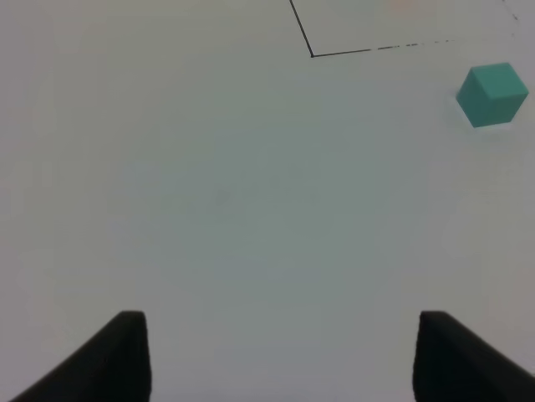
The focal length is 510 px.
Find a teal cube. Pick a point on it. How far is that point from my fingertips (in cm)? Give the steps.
Where the fingertips would meet: pixel (285, 328), depth ≈ 12.4 cm
Teal cube: pixel (492, 94), depth ≈ 46.2 cm
Ahead = object depth - fingertip depth = 46.2 - 12.4 = 33.8 cm
Right of the fingertips ≈ 19.6 cm
Down from the fingertips ≈ -12.9 cm
Straight-line distance = sqrt(ahead^2 + right^2 + down^2) = sqrt(33.8^2 + 19.6^2 + (-12.9)^2) = 41.1 cm
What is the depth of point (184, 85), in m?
0.501
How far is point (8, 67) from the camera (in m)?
0.498
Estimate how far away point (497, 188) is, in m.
0.446
